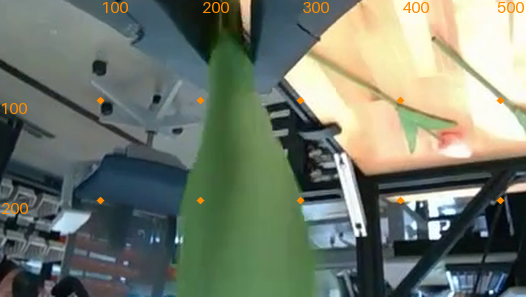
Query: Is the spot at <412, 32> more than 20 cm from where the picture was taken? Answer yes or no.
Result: Yes.
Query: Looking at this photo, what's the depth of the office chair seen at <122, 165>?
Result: 179.8 cm.
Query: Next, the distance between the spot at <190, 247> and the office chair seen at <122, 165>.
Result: 181.7 cm.
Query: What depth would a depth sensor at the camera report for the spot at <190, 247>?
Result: 7.2 cm.
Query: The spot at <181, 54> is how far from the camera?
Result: 8.1 cm.
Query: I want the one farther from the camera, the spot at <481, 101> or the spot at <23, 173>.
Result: The spot at <23, 173>.
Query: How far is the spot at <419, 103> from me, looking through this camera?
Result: 53.2 cm.
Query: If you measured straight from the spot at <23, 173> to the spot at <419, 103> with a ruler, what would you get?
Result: 397.7 cm.
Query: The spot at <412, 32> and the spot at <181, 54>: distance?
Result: 37.8 cm.
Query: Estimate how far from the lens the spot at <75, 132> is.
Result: 297.4 cm.
